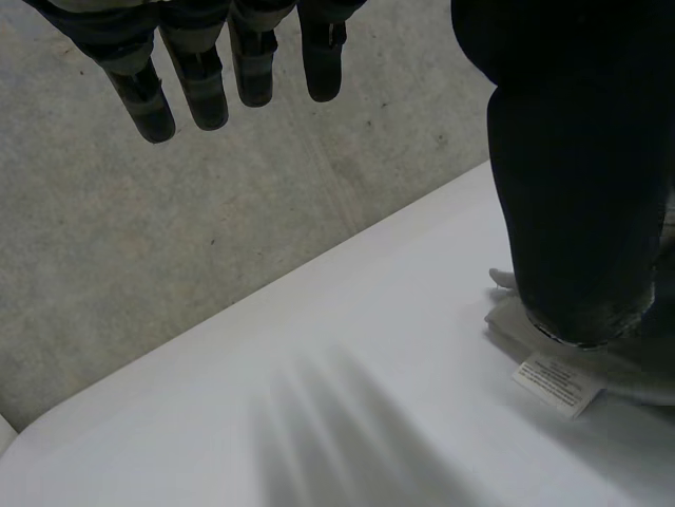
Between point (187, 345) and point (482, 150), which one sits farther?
point (482, 150)

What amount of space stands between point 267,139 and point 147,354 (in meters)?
0.368

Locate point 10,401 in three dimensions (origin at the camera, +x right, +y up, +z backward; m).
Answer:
(-0.457, -0.202, -0.571)

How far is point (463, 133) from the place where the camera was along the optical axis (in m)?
0.735

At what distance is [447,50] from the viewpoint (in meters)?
0.700

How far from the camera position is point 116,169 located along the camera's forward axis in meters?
0.568

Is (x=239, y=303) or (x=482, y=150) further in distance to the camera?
(x=482, y=150)

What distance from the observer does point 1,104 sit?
1.690ft

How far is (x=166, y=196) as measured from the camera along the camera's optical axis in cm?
59.5

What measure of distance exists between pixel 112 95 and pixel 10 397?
1.445 ft

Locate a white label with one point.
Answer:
(556, 383)

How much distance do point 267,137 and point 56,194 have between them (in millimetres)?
297

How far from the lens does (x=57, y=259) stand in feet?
1.846

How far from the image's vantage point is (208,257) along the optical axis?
62.7cm

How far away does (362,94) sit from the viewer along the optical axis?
0.664 metres

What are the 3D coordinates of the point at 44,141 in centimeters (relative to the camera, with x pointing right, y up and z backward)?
(-38.4, 15.1, -53.6)

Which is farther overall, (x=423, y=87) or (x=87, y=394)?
(x=423, y=87)

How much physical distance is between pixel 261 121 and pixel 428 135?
0.288 meters
